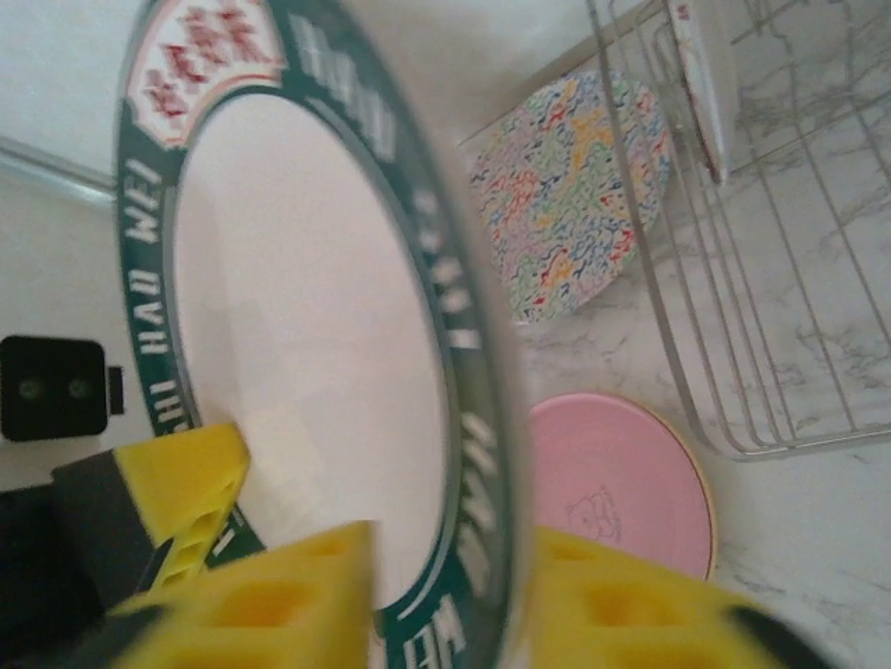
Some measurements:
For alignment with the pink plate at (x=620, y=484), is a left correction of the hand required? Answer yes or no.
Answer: No.
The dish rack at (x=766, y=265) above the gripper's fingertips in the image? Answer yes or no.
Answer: Yes.
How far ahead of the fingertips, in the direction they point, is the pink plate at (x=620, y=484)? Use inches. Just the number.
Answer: 10.7
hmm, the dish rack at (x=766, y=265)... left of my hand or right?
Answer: right
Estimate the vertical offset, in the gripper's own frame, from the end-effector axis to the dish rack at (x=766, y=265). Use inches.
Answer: 1.7 down
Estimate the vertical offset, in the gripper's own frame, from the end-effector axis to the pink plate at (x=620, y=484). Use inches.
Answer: 8.2 down
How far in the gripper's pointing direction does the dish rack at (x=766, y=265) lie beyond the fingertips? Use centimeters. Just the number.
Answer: 30.7
